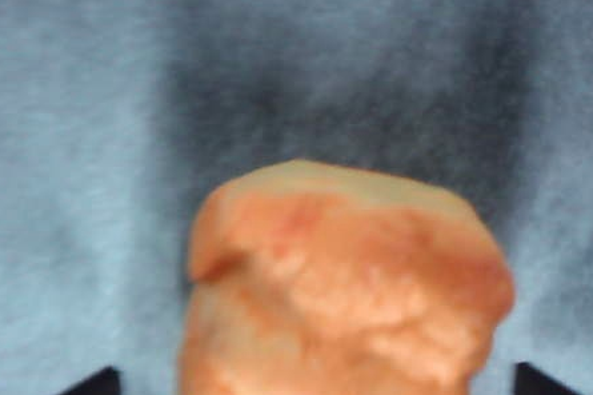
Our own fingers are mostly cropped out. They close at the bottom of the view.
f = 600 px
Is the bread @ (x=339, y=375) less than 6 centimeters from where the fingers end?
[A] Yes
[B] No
[A] Yes
